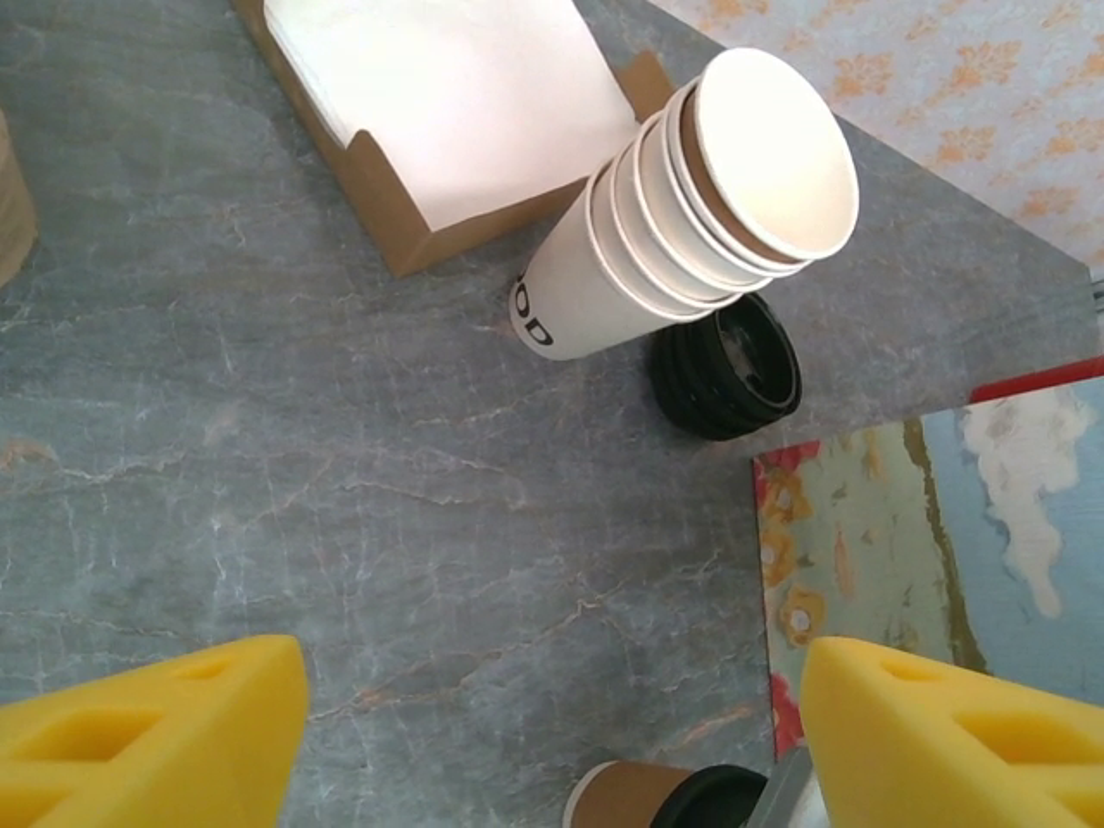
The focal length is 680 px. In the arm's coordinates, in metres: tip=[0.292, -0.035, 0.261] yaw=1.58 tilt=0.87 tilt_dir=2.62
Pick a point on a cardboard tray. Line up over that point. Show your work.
Cardboard tray: pixel (385, 207)
Where the gripper would land: (273, 624)
Gap right in the image ≈ 0.031 m
Gap up in the image ≈ 0.202 m
Image right, in the arm's axes = (cos(yaw), sin(yaw)) = (cos(1.58), sin(1.58)) = (-0.009, 1.000)
Image up, in the arm's axes = (-sin(yaw), cos(yaw)) = (-1.000, -0.009)
Move = gap right × image right + gap up × image up = 0.031 × (-0.009, 1.000) + 0.202 × (-1.000, -0.009) = (-0.202, 0.029) m
Target = tip + move = (0.292, -0.035) + (-0.202, 0.029) = (0.090, -0.006) m
Length of the move = √((-0.202)² + 0.029²) = 0.204 m
Already lined up (within 0.02 m)? 0.204 ≥ 0.02, so no
